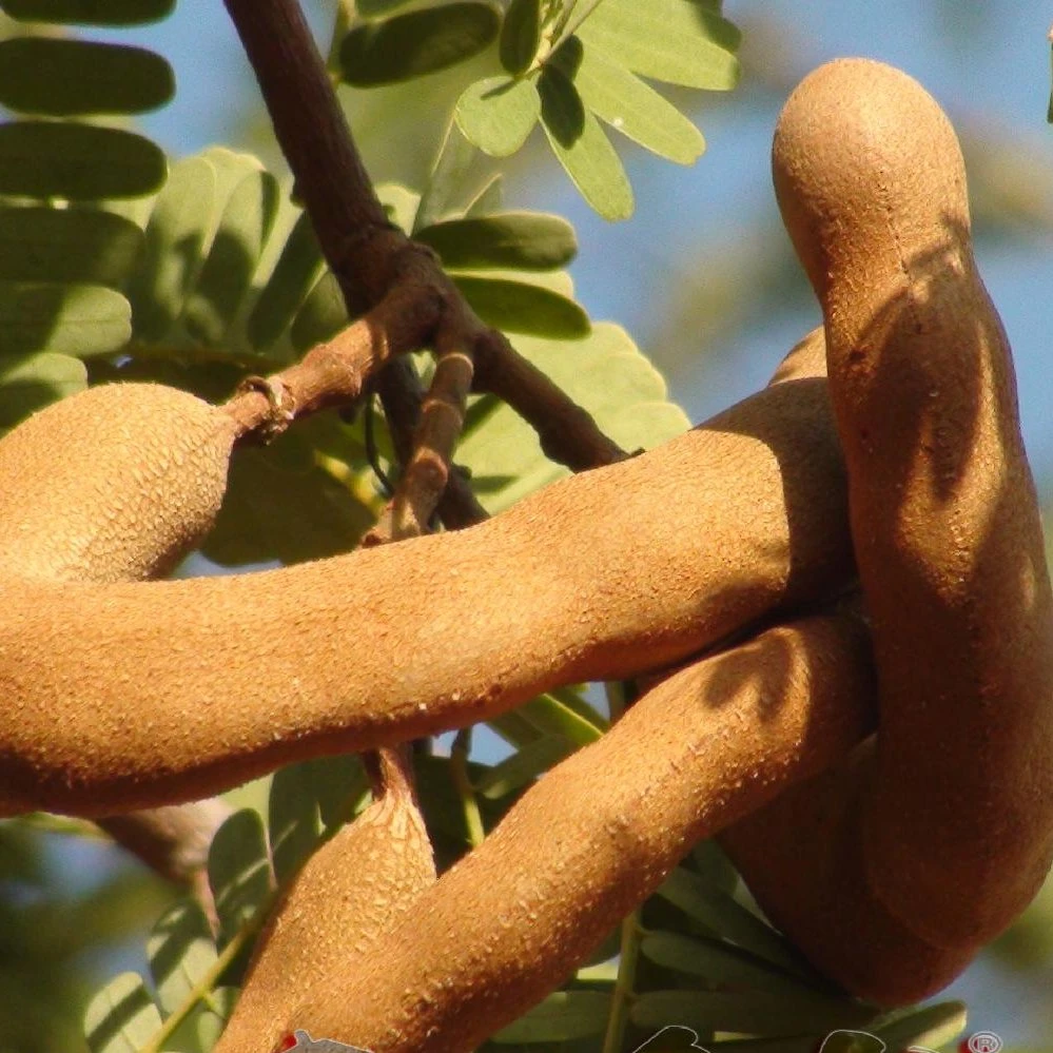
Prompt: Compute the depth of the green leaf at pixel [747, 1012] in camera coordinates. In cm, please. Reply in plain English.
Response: Looking through the camera, the green leaf at pixel [747, 1012] is about 30 cm away.

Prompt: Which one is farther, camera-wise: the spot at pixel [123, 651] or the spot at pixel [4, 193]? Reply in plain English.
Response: Of the spot at pixel [123, 651] and the spot at pixel [4, 193], the camera is farther from the spot at pixel [4, 193].

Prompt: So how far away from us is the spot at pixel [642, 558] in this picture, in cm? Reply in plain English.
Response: The spot at pixel [642, 558] has a depth from the camera of 27 cm.

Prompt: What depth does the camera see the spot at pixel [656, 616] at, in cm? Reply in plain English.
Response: As far as I can tell, the spot at pixel [656, 616] is 27 cm from the camera.

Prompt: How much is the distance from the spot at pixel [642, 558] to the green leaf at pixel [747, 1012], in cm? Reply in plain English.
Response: In the real scene, the spot at pixel [642, 558] and the green leaf at pixel [747, 1012] are separated by 6 cm, point to point.

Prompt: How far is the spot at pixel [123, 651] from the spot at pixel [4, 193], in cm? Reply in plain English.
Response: The segment joining the spot at pixel [123, 651] and the spot at pixel [4, 193] has a length of 10 cm.

